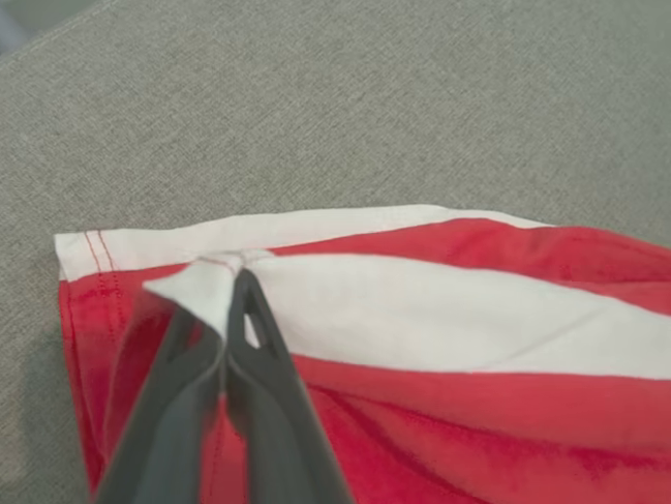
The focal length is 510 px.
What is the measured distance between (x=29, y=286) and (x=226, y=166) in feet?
0.306

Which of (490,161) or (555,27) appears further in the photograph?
(555,27)

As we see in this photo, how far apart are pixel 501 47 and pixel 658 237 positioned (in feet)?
0.417

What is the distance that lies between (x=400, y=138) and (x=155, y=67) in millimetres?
117

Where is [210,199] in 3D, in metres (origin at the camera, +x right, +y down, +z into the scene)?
(-0.051, -0.022, 0.203)

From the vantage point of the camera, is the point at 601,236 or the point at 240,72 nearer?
the point at 240,72

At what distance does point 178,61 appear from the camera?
22.0cm

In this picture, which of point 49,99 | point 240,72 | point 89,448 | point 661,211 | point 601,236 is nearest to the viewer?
point 89,448

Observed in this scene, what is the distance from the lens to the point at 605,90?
1.043 ft

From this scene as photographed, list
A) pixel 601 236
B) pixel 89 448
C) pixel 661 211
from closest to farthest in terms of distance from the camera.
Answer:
pixel 89 448 → pixel 601 236 → pixel 661 211

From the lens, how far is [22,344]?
6.20 inches

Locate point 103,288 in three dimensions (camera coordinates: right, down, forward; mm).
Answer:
(-83, 13, 170)

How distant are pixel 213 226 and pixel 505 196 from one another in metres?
0.143

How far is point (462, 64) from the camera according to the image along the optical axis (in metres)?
0.279

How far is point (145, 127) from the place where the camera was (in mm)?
203

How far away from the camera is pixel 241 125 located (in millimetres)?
219

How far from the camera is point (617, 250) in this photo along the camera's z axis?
26.0cm

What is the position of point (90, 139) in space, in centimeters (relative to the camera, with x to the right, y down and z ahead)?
(-10.0, -4.7, 19.2)

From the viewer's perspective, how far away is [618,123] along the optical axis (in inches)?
12.41

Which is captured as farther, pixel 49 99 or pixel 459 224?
pixel 459 224

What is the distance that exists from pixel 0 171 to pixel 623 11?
36.6cm

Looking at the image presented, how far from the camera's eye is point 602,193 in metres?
0.293

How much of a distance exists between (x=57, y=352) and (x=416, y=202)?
0.538ft
